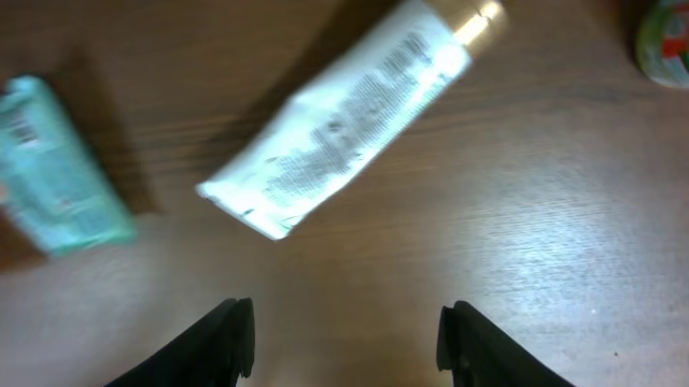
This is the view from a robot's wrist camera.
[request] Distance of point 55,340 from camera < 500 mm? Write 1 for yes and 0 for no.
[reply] 1
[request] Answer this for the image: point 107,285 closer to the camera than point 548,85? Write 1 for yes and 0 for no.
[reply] 0
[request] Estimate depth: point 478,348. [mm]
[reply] Maybe 71 mm.
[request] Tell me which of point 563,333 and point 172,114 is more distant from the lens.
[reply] Point 563,333 is farther.
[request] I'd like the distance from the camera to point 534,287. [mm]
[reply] 288 mm or so.
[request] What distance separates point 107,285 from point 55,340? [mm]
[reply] Best guess: 102 mm.
